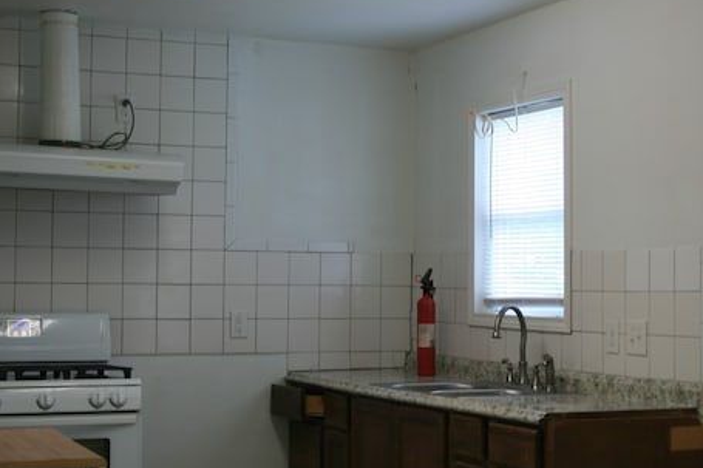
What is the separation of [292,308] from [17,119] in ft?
4.96

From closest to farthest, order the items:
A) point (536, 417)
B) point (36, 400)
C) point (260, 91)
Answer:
1. point (536, 417)
2. point (36, 400)
3. point (260, 91)

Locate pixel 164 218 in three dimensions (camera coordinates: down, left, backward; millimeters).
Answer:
(-70, 850, -5701)

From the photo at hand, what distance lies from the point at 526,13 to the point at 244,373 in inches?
82.1

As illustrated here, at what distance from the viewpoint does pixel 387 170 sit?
6.15m

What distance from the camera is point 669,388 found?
4240 millimetres

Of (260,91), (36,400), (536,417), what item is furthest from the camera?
(260,91)

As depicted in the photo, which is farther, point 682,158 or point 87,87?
point 87,87

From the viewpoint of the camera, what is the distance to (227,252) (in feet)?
19.0

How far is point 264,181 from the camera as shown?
5.90m

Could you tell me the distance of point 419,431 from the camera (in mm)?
4626

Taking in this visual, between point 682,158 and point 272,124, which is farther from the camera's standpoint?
point 272,124

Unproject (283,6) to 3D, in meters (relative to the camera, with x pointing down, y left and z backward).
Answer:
(-0.95, 0.28, -5.23)

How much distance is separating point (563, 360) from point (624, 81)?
1.12 meters

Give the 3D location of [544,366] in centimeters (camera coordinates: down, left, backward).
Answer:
(53, -76, -488)

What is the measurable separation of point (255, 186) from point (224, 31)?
73 centimetres

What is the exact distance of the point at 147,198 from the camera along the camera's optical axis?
223 inches

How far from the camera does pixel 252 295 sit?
5.84m

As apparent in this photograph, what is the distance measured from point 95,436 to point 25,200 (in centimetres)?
111

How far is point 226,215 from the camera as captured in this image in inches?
229

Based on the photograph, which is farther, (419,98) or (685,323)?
(419,98)

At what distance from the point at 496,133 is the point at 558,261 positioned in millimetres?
755

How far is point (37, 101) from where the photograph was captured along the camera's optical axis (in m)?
5.50
